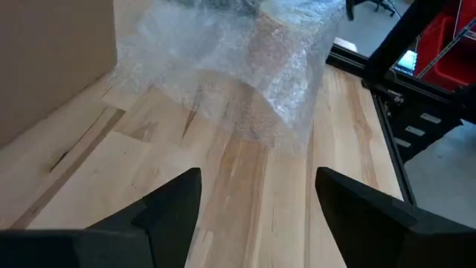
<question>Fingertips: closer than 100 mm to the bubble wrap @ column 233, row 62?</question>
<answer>no</answer>
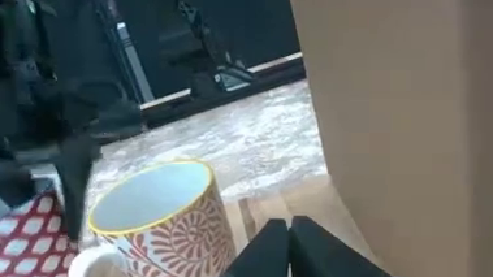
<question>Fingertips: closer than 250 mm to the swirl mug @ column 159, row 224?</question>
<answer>yes</answer>
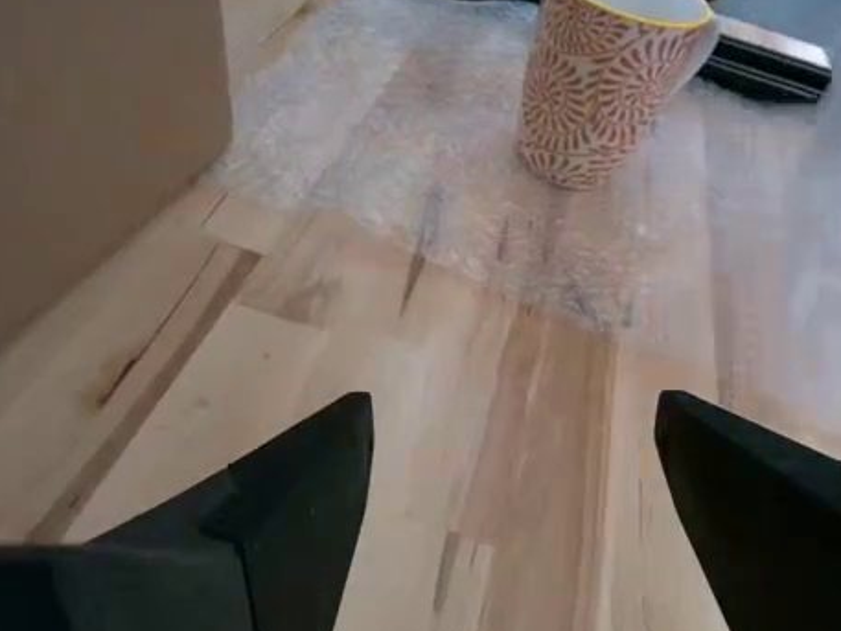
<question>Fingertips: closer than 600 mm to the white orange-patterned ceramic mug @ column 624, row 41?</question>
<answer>yes</answer>
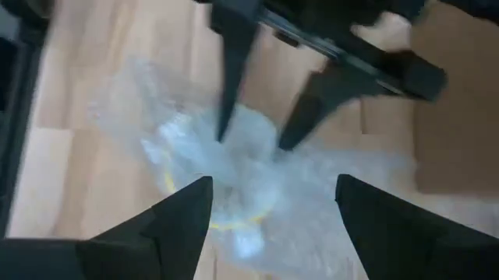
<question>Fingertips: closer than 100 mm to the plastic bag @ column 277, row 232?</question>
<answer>no</answer>
